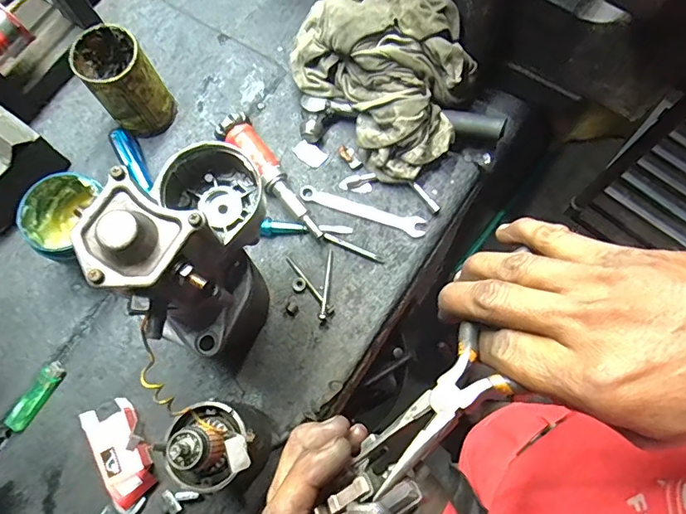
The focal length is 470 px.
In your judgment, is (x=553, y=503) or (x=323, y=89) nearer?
(x=553, y=503)

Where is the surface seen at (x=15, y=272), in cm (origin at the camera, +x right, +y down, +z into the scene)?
(-39.4, 1.9, 57.0)

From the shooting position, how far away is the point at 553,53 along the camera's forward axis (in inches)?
20.79

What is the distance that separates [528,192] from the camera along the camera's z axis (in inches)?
59.85

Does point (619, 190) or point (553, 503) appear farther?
point (619, 190)

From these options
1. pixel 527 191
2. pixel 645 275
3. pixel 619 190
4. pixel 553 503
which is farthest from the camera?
pixel 527 191

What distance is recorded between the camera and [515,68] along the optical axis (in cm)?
57.3

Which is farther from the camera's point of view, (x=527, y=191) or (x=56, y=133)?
(x=527, y=191)

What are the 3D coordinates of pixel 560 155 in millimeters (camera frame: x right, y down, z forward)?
(701, -328, 1526)

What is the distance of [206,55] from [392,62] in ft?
0.941

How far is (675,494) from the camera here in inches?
10.05

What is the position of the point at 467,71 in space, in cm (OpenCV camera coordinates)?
(14.2, -21.2, 54.1)

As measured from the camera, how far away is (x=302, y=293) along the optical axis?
22.14 inches

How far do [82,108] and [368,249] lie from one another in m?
0.430

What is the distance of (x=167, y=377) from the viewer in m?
0.538

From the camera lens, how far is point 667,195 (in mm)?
1307

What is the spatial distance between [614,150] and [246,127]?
4.480ft

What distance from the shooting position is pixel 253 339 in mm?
552

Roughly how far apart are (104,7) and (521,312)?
73.3 cm

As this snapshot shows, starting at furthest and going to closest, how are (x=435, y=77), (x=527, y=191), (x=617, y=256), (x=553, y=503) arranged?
(x=527, y=191) → (x=435, y=77) → (x=553, y=503) → (x=617, y=256)

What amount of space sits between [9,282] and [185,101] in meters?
0.311

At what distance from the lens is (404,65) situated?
51.9 centimetres

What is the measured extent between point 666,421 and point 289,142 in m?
0.520
